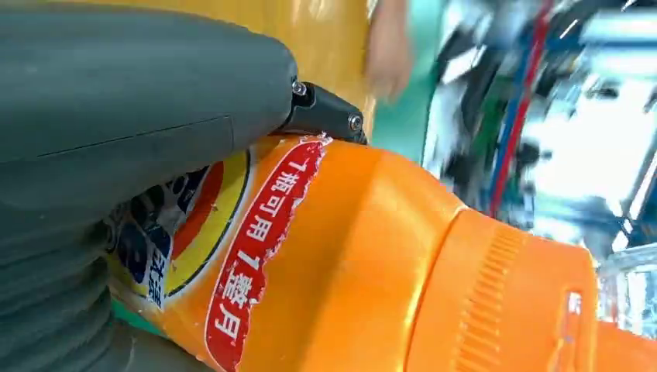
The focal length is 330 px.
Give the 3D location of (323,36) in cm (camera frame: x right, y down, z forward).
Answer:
(-1.3, -19.5, 42.5)

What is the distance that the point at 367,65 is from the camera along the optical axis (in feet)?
1.725

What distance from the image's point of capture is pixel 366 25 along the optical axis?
1.663 feet

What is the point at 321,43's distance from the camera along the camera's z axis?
16.81 inches

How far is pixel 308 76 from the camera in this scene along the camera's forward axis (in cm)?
41.7

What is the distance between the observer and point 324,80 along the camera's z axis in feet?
1.463

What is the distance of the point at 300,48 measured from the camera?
1.291ft

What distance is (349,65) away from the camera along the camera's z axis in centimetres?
49.4

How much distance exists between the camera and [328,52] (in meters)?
0.441

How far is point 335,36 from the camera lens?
448mm
